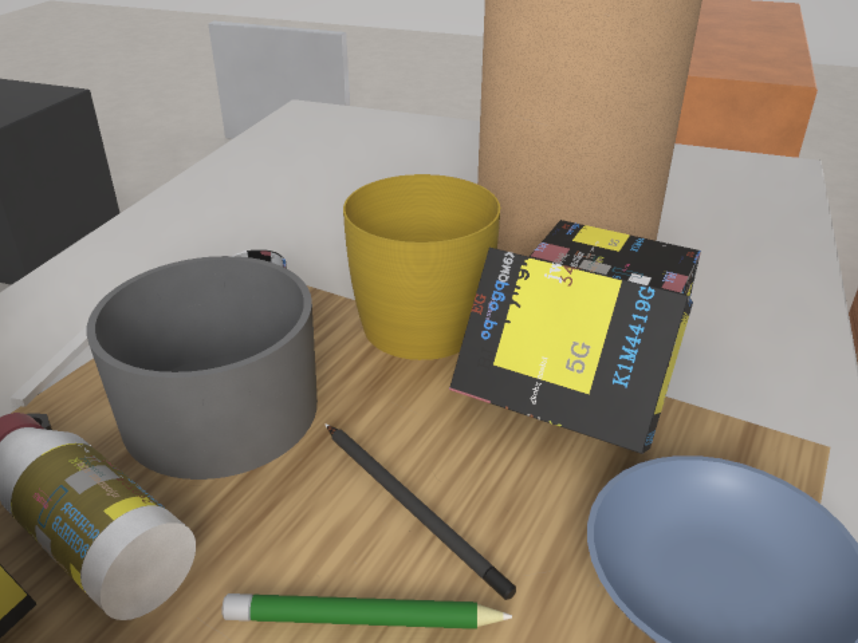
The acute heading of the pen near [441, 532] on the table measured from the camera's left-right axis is 50°.
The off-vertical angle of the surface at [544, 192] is 0°.
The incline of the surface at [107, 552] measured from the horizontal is 32°.
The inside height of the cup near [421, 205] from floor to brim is 8.4 cm.
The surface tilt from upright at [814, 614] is 59°.
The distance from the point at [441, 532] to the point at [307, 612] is 7.4 cm.
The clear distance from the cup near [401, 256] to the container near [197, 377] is 4.0 cm.
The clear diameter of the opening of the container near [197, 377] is 10.9 cm.
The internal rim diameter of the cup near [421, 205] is 9.4 cm.
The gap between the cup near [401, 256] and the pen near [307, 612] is 17.9 cm.
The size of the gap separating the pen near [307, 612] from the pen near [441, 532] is 0.9 cm.
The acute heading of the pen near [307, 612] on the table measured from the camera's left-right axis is 2°.
